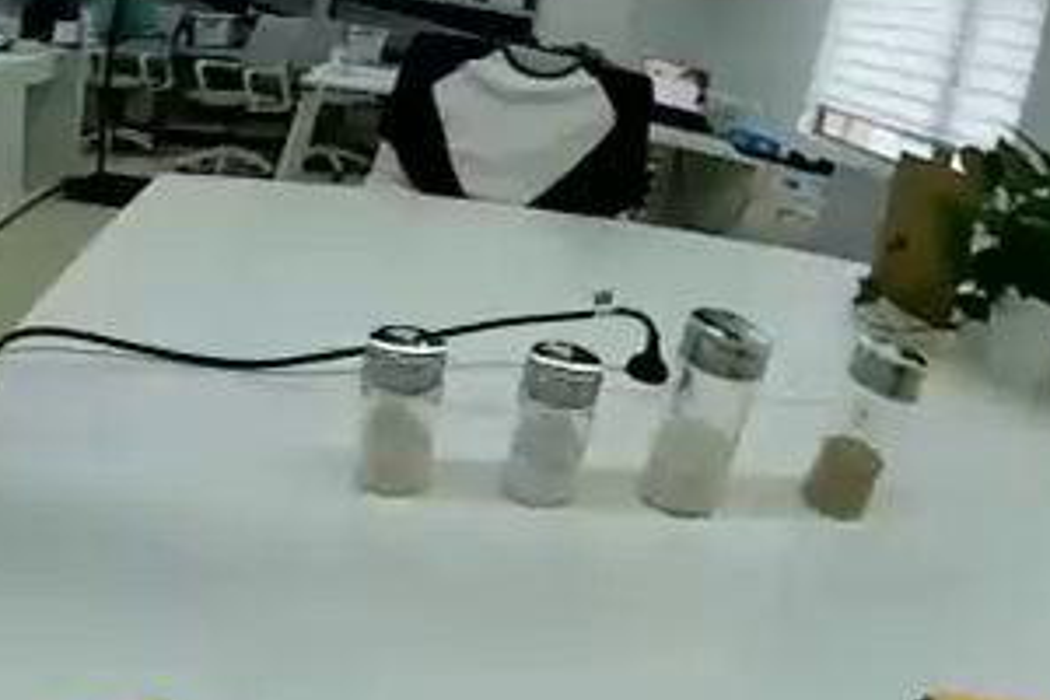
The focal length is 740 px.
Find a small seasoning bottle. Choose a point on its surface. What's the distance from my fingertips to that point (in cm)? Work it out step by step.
Where the fingertips would meet: at (546, 673), depth ≈ 12.4 cm
Small seasoning bottle: at (561, 379), depth ≈ 40.9 cm
Forward = object depth - fingertip depth = 40.9 - 12.4 = 28.5 cm
Right of the fingertips ≈ 0.3 cm
Down from the fingertips ≈ -5.6 cm
Total distance = √(forward² + right² + down²) = √(28.5² + 0.3² + (-5.6)²) = 29.0 cm
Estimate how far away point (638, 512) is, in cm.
45.8
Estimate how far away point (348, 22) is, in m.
4.344
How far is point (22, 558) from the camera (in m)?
0.288
